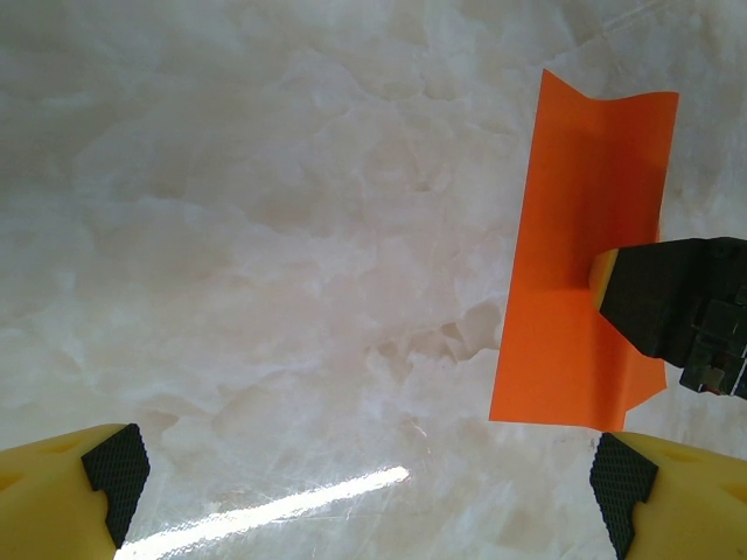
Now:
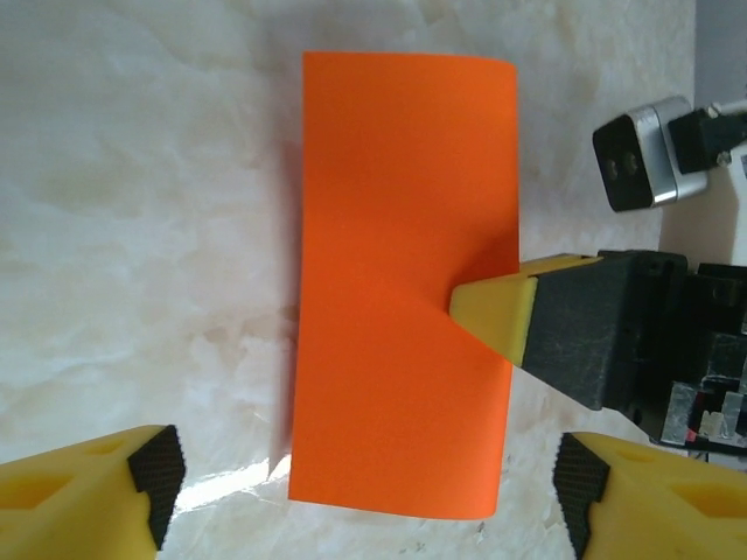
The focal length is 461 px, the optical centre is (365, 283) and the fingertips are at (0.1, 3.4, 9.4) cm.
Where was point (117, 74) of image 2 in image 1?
[317, 107]
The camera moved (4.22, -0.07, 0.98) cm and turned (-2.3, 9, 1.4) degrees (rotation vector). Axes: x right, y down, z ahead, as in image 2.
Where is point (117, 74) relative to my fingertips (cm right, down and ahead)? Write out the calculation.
In image 1: (317, 107)
Lens distortion: small
Corrected for the turn = (317, 107) rotated by (2.3, -9, -1.4) degrees = (236, 82)
Shift in x = 236 - 117 = 119 px
Pixels from centre = 236 - 365 = -129 px
Depth = (focal length * move right - pixels from centre * move ahead) / shift = (461 * 4.22 - (-129) * 0.98) / 119 = (1945.42 - (-126.42)) / 119 = 2071.84 / 119 = 17.4 cm
Right of the camera ~ -9.5 cm
Down from the camera ~ -8.1 cm
Offset = (right, down, depth) - fingertips = (-9.5, -8.1, 17.4) - (0.1, 3.4, 9.4) = (-9.6, -11.5, 8.0) cm
Between the fingers? no
